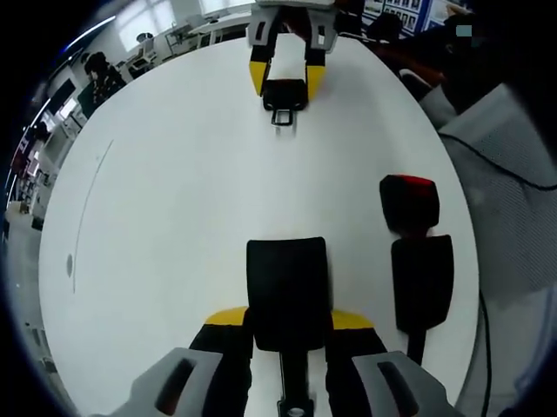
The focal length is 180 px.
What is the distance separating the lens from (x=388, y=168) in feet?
0.509

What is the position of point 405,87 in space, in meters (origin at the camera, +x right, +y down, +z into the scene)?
(0.214, -0.244, 0.214)

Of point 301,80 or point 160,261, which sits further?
point 301,80

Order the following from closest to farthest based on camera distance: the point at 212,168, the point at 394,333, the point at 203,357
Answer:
1. the point at 203,357
2. the point at 394,333
3. the point at 212,168

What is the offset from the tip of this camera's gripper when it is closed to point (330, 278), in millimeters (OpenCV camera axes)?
(28, -17, 12)

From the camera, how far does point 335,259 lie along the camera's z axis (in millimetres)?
131

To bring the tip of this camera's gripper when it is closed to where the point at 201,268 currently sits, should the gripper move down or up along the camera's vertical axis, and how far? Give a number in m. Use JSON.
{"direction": "up", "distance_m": 0.022}

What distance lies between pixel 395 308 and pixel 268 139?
190 millimetres

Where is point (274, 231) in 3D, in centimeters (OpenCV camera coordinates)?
(-0.9, 0.8, 13.9)

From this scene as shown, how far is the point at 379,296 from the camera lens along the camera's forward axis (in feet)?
0.397

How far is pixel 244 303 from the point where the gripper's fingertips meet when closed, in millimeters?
36

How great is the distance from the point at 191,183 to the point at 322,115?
0.155m

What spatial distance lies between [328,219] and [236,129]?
0.443 ft

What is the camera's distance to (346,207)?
14.4 cm

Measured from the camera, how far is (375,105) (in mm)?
187

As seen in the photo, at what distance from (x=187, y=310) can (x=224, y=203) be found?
0.312 feet

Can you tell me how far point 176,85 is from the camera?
23.1 cm

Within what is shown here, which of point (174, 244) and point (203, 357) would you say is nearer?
point (203, 357)

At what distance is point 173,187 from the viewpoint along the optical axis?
6.12 inches

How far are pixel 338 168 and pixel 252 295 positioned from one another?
12.5 cm

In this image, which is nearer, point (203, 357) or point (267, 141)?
point (203, 357)

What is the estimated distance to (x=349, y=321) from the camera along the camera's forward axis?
8.2cm

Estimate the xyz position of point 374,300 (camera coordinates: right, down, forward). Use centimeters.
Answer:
(6.7, 6.0, 12.0)

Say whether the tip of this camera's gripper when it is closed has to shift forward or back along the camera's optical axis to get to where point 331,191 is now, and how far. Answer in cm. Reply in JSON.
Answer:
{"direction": "forward", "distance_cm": 3.3}

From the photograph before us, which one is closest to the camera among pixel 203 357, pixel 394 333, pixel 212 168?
pixel 203 357

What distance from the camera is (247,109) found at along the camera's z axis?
0.185 m

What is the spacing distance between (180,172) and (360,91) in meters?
0.254
